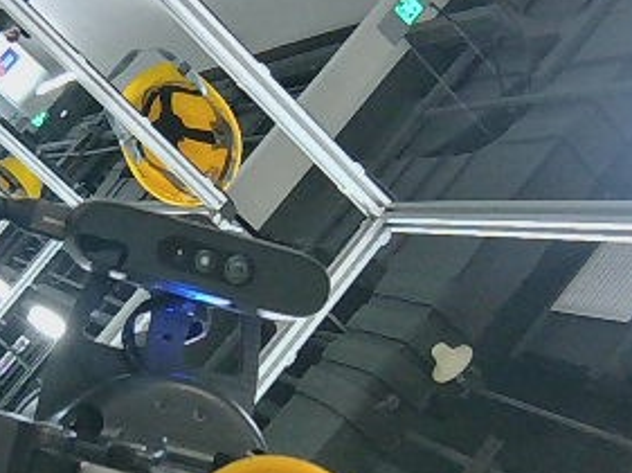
Depth reading at the spot at pixel 192,242?
a) 540 millimetres
b) 338 millimetres

b)

What depth does the camera see the spot at pixel 41,402 at?
a) 178 millimetres
b) 337 millimetres
c) 639 millimetres

b)

Please report the distance between the lens and the spot at pixel 111,399.
a) 1657 millimetres
b) 527 millimetres
c) 297 millimetres
d) 934 millimetres

c)

The spot at pixel 77,230 to the spot at pixel 244,309, how far?
a) 113 millimetres
b) 213 millimetres
c) 60 millimetres

c)

Give the depth of the spot at pixel 187,402 relative to the camera.
a) 305 millimetres
b) 66 millimetres
c) 142 millimetres
d) 31 millimetres

a)

what's the real distance the spot at pixel 187,402 to the spot at pixel 41,402
a) 277 millimetres
b) 132 millimetres
c) 63 millimetres

c)

How far does the camera sit from the spot at pixel 124,449?
a) 57 millimetres
b) 223 millimetres
c) 441 millimetres
d) 113 millimetres

b)

Estimate depth: the spot at pixel 244,309.
a) 335 millimetres
b) 212 millimetres

a)

